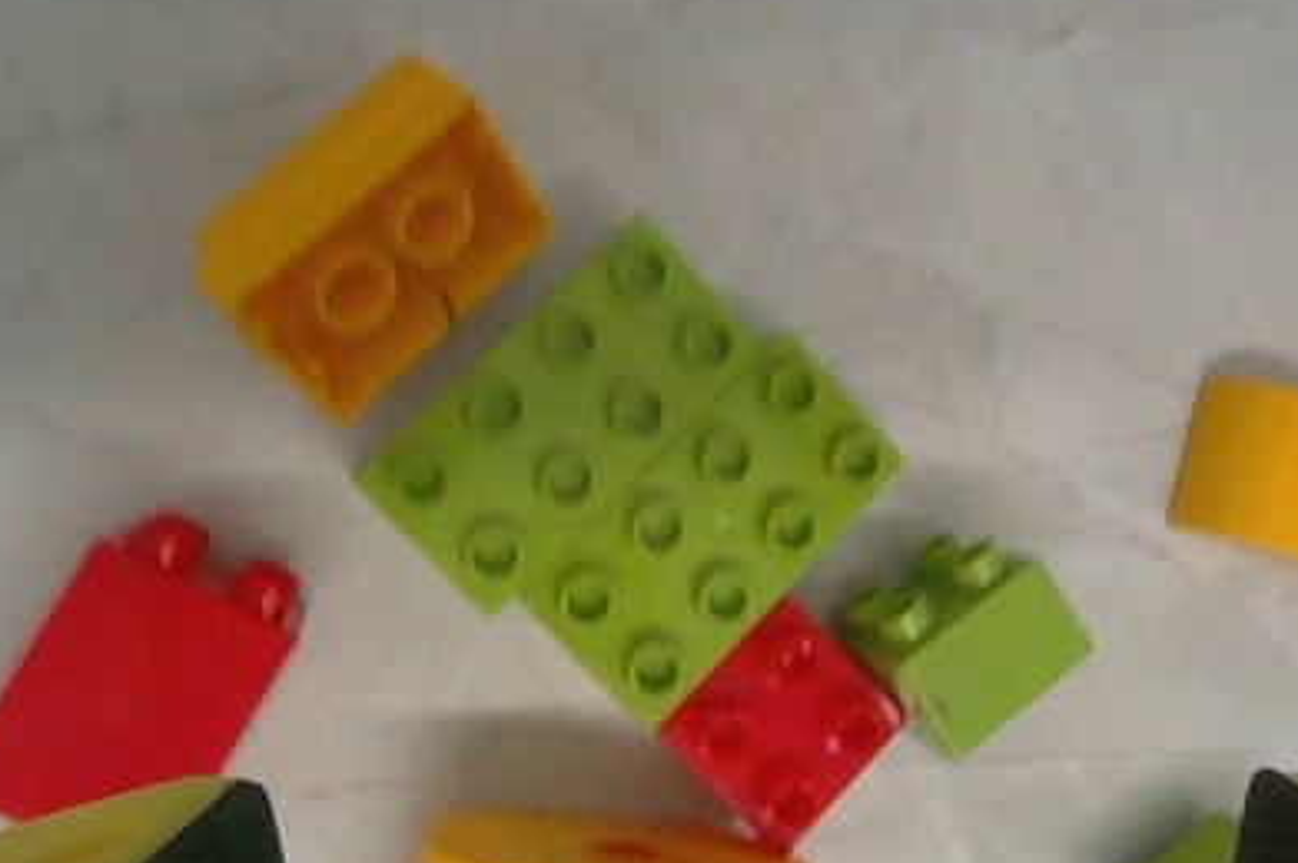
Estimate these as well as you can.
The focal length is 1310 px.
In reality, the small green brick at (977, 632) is 0.03 metres wide.
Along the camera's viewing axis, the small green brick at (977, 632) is 0.21 metres out.
